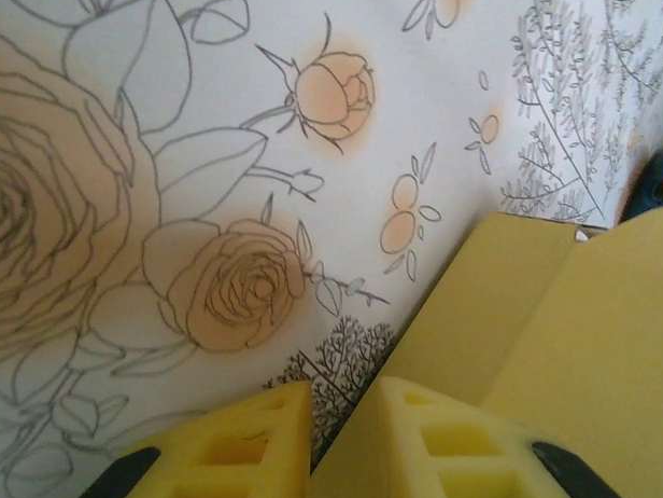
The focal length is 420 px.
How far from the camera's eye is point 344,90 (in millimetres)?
79

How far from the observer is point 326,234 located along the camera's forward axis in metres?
0.088

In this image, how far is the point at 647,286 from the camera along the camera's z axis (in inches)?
3.57

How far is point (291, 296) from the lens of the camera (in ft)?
0.287

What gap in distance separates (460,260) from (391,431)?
67 millimetres

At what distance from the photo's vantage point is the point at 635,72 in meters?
0.180

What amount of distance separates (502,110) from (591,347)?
0.067 meters

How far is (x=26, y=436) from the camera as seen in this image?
0.202 ft

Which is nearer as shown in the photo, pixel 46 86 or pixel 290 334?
pixel 46 86

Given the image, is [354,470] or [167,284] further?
[354,470]

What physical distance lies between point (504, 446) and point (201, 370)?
53 mm

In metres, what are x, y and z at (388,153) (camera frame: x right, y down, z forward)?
(0.013, -0.021, 0.093)

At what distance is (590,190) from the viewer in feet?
0.624

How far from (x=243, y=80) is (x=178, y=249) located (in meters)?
0.029

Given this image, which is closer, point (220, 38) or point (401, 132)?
point (220, 38)

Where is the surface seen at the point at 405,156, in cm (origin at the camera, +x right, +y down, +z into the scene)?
(1.7, -2.1, 9.7)

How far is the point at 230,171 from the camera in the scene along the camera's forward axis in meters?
0.069
